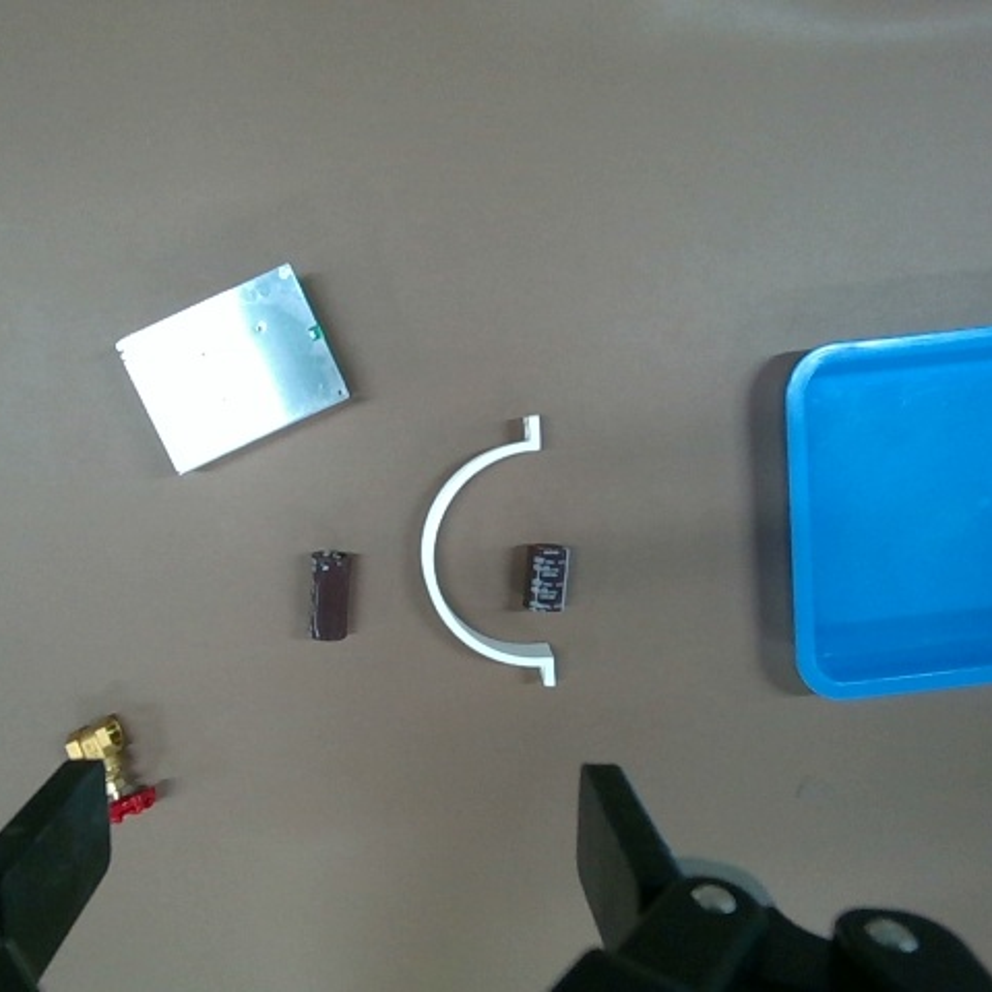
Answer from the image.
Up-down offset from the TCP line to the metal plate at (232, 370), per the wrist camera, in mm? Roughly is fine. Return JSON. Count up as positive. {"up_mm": 119}
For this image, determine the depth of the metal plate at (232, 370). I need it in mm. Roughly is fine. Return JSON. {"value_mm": 544}
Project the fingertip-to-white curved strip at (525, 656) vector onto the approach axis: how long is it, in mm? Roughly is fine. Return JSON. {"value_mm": 423}
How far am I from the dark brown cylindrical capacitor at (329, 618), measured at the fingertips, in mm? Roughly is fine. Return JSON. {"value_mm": 418}
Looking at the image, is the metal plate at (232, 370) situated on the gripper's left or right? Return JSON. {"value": "left"}
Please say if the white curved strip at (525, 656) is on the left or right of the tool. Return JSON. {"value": "right"}
